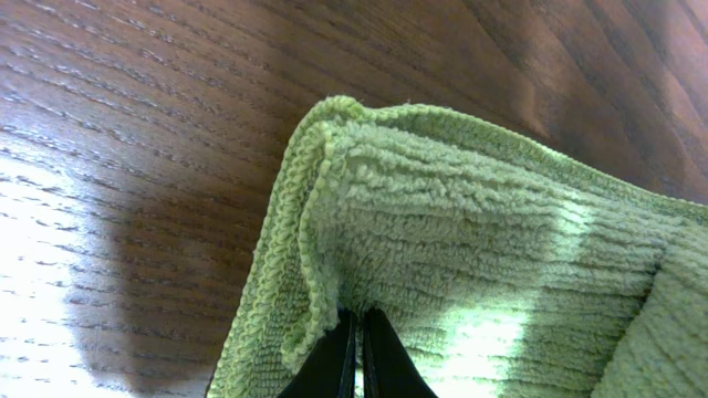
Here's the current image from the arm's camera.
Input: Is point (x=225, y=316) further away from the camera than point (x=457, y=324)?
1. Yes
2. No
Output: 2
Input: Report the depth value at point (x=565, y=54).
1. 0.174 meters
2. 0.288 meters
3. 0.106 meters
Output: 3
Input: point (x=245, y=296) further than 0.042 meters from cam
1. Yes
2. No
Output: 1
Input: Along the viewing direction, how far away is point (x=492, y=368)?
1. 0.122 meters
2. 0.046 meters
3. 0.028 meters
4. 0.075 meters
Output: 1
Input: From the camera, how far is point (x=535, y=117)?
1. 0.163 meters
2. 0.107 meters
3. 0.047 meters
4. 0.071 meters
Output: 2
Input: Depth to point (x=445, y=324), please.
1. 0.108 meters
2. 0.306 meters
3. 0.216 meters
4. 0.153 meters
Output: 1
